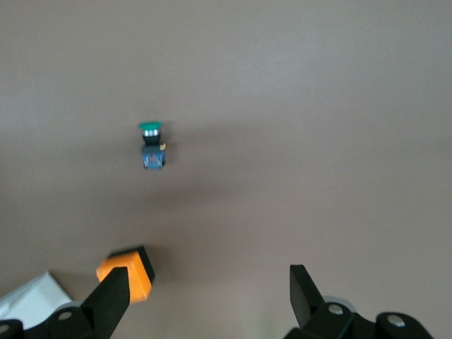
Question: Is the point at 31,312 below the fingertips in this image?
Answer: yes

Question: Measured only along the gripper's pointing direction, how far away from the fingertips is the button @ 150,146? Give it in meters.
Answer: 0.321 meters

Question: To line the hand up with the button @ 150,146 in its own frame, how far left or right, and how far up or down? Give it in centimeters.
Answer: 12.0 centimeters to the left, then 6.5 centimeters up

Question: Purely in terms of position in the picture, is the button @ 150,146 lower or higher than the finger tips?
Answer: higher

